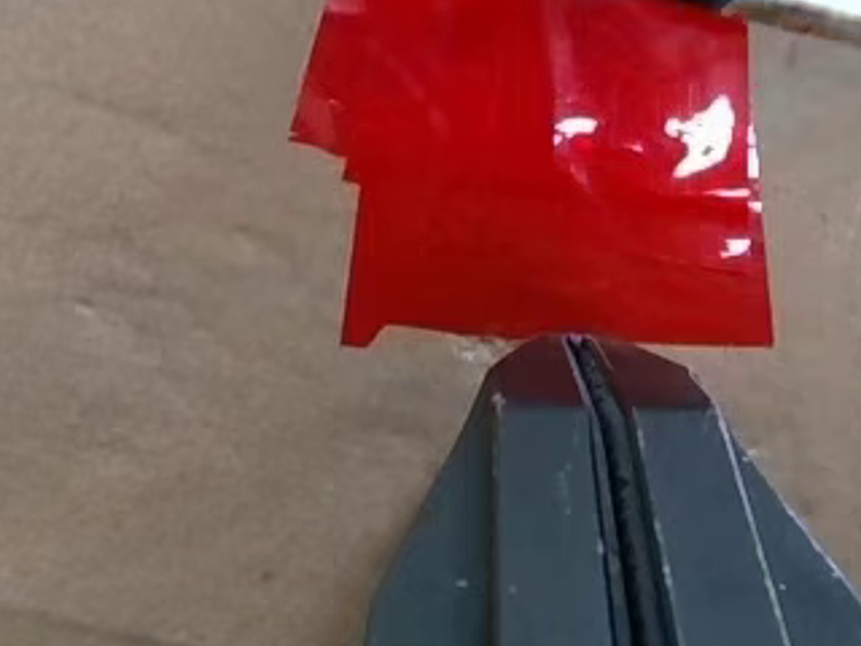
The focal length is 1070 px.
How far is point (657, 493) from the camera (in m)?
0.07
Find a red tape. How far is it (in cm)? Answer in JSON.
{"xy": [539, 125], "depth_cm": 10.7}
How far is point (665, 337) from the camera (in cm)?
11.5
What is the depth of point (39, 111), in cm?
11.2
